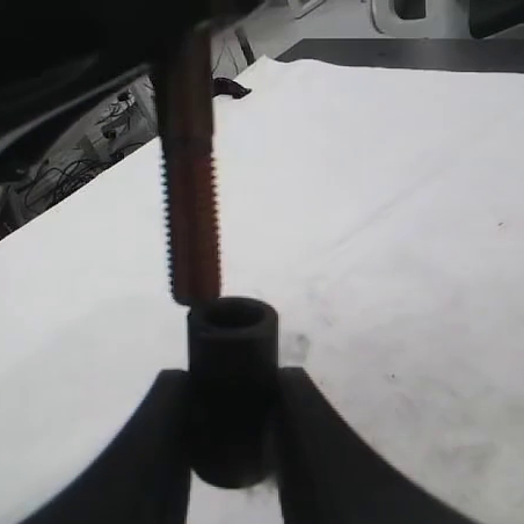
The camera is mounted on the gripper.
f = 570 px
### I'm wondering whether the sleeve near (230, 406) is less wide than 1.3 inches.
yes

